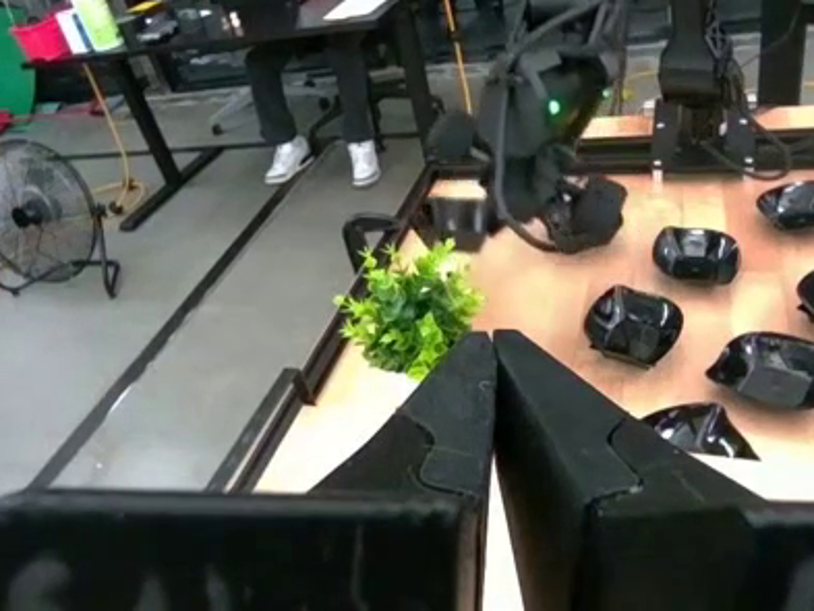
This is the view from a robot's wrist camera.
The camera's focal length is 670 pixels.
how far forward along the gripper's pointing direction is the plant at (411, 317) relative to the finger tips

39.7 centimetres.

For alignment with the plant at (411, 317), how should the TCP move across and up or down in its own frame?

Left 2.6 centimetres / down 18.6 centimetres.

